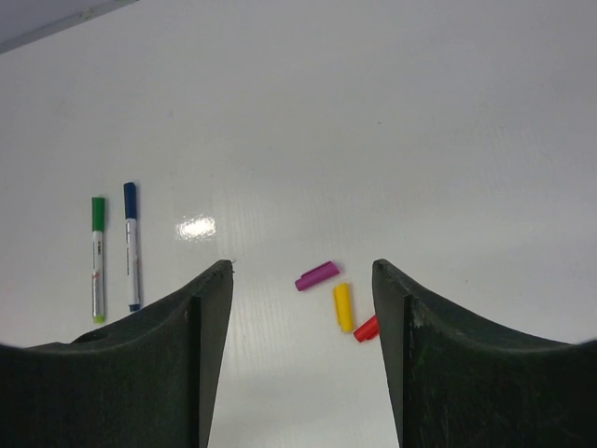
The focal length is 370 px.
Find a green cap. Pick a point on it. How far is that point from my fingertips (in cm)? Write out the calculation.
Where the fingertips would meet: pixel (301, 267), depth ≈ 15.0 cm
Green cap: pixel (98, 203), depth ≈ 41.3 cm
Forward = object depth − fingertip depth = 41.3 − 15.0 = 26.3 cm
Right of the fingertips ≈ -23.3 cm
Down from the fingertips ≈ -4.5 cm
Straight-line distance = √(forward² + right² + down²) = √(26.3² + (-23.3)² + (-4.5)²) = 35.4 cm
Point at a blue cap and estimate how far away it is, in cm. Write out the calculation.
Pixel: (129, 187)
Edges: (130, 182), (130, 217)
Apparent size = 217 − 182 = 35 px
Real size ≈ 4.0 cm
Depth = focal length × real size ÷ apparent size = 370 × 4.0 ÷ 35 = 42.3 cm
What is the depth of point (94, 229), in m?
0.407
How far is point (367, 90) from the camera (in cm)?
35.7
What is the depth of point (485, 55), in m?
0.331
